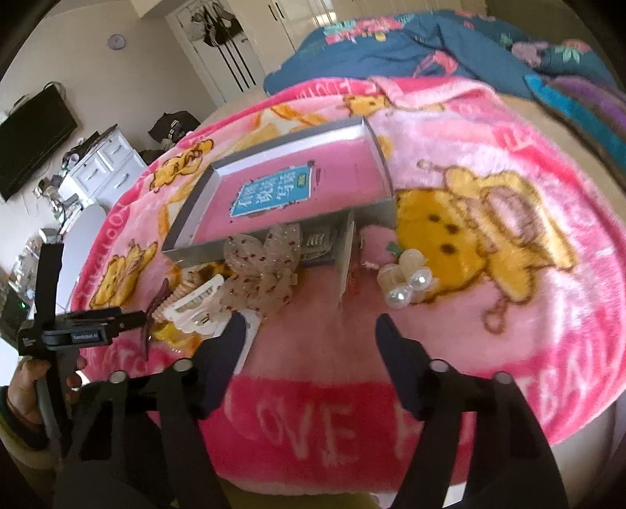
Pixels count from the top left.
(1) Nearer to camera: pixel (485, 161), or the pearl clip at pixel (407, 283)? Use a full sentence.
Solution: Between the pearl clip at pixel (407, 283) and pixel (485, 161), the nearer to the camera turns out to be the pearl clip at pixel (407, 283).
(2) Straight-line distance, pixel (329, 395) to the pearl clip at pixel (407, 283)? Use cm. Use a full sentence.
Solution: The distance of pixel (329, 395) from the pearl clip at pixel (407, 283) is about 9.9cm.
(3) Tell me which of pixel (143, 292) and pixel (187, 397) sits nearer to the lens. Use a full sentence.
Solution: From the camera's viewpoint, the closer of pixel (143, 292) and pixel (187, 397) is pixel (187, 397).
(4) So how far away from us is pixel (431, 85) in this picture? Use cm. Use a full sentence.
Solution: The scene depth at pixel (431, 85) is 36.9cm.
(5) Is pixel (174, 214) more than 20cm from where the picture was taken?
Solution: yes
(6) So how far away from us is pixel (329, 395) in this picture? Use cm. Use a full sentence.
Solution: The scene depth at pixel (329, 395) is 15.4cm.
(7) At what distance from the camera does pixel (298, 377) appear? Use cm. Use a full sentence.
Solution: Measured from the camera, pixel (298, 377) is 17.0cm away.
